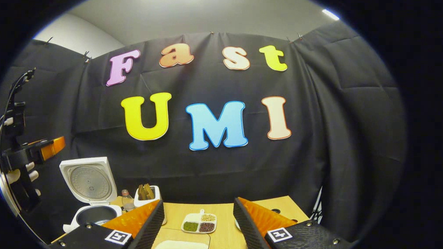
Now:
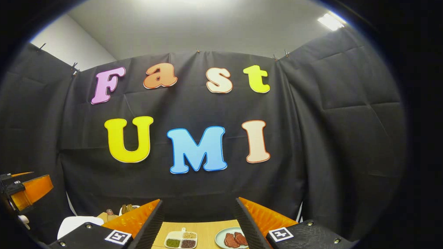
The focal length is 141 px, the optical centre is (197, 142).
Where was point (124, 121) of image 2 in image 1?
[141, 98]
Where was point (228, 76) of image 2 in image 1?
[244, 55]
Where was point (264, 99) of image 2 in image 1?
[282, 77]
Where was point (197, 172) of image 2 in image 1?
[217, 148]
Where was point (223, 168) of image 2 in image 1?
[244, 144]
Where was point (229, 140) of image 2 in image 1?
[249, 115]
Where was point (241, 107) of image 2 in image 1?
[260, 84]
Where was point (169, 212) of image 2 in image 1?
[188, 191]
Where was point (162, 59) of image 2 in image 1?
[177, 40]
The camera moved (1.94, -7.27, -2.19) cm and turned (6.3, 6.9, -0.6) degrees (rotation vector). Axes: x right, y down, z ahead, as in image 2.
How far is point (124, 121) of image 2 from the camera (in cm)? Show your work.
In image 1: (141, 98)
Lens distortion: too large to triangulate
Estimated depth ≈ 80.0 cm
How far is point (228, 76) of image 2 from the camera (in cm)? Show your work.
In image 1: (244, 55)
Lens distortion: too large to triangulate
Estimated depth ≈ 91.8 cm
